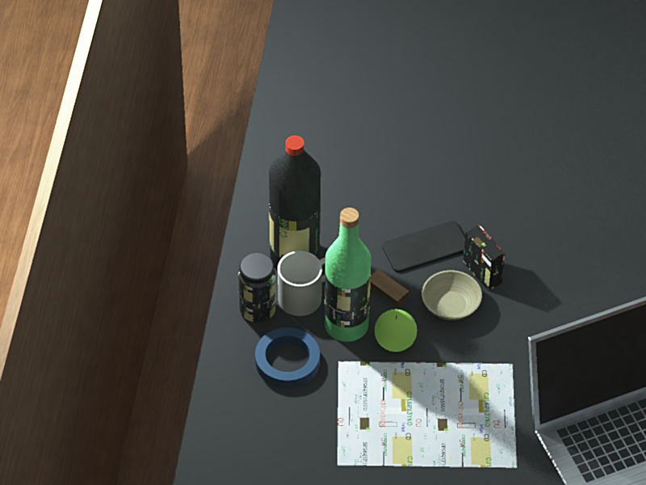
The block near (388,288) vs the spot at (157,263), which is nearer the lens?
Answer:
The block near (388,288)
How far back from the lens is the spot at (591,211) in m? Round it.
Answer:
Approximately 4.5 m
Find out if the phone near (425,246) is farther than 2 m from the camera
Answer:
Yes
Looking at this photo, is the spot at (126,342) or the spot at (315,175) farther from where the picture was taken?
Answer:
The spot at (126,342)
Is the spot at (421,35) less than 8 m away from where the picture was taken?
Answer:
Yes
